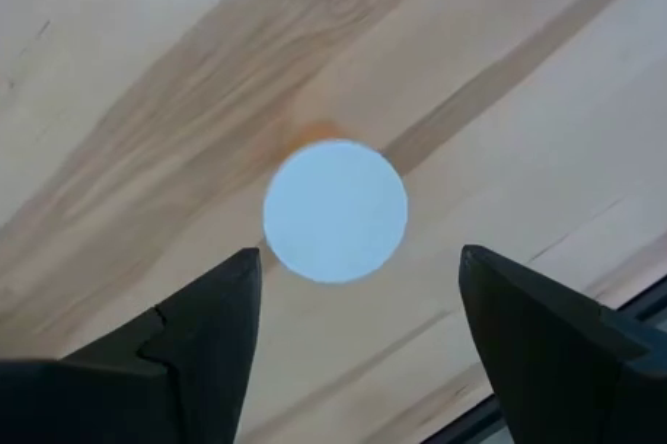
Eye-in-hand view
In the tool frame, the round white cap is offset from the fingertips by 5 mm to the left, 1 mm up and 35 mm forward.
